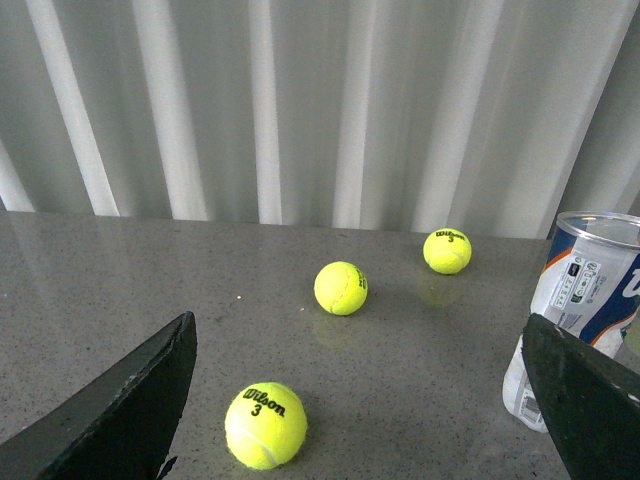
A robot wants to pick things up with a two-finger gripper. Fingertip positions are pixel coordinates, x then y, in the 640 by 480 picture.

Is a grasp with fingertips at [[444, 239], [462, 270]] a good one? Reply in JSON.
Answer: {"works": true}

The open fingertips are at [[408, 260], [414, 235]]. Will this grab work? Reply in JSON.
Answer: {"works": false, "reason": "misses"}

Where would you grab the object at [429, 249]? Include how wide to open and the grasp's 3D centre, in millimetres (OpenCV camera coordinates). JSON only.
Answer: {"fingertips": [[418, 252], [478, 256]], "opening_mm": 90, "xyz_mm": [191, 13, 594]}

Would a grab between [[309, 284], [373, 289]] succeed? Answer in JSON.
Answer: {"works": true}

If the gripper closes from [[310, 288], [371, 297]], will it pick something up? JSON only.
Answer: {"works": true}

